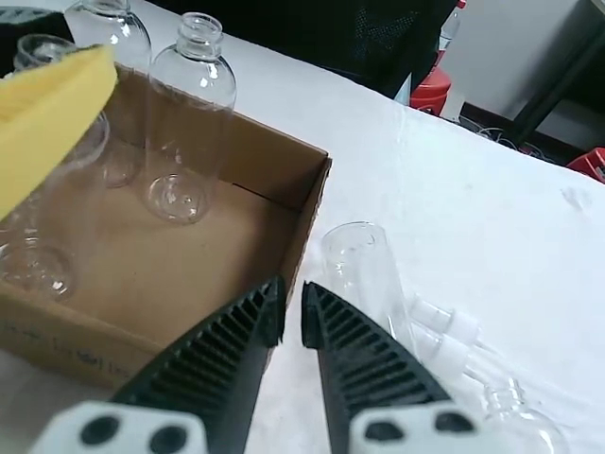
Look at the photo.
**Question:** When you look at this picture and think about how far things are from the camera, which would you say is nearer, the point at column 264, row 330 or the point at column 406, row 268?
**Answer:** point at column 264, row 330

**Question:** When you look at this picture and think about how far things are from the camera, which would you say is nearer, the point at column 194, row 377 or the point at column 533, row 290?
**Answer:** point at column 194, row 377

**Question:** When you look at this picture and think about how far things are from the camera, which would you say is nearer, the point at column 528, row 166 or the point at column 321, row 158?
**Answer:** point at column 321, row 158

